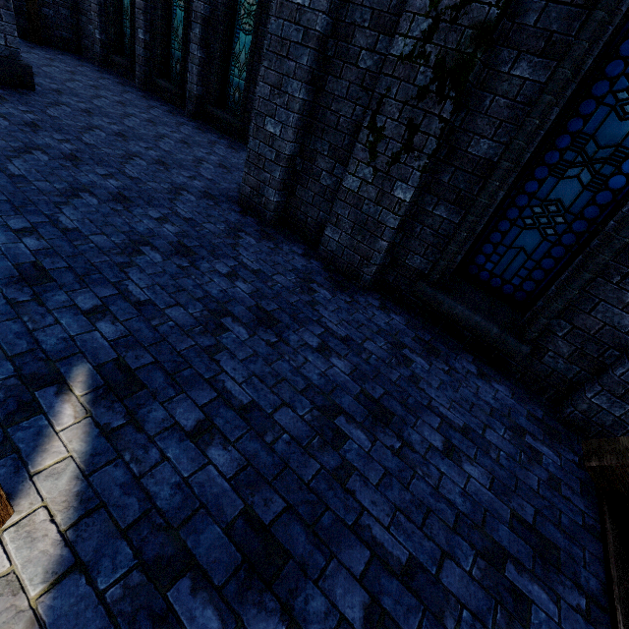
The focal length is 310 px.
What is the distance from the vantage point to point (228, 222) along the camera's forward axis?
5023 mm

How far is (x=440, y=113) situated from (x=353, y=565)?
4.18m

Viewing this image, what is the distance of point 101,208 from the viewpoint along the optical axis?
4121mm

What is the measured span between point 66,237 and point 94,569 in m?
3.26

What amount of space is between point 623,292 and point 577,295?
364mm

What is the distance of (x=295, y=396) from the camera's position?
8.94 feet

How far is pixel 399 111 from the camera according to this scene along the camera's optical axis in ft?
12.1

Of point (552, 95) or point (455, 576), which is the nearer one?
point (455, 576)

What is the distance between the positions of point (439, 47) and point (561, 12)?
104cm

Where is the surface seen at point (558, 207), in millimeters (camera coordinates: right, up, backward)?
(2845, 1242, -3664)

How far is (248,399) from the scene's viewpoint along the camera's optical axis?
2549 millimetres

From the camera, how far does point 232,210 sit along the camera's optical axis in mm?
5441

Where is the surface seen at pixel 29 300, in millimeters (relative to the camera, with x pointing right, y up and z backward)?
(-2377, 119, -2627)

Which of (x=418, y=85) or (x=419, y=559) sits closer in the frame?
(x=419, y=559)

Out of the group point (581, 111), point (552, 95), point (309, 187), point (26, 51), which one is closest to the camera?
point (552, 95)

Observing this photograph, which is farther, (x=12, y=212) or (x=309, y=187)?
(x=309, y=187)

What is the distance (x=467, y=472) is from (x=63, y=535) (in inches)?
110

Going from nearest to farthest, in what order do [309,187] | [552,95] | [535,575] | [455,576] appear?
[455,576] < [535,575] < [552,95] < [309,187]

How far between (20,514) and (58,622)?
547mm

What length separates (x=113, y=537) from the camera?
1.63 metres

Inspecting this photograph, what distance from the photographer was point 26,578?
1.43 m

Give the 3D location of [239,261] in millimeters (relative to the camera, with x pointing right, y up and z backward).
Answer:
(-1000, 699, -4184)

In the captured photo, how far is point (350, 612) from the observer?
1699 millimetres
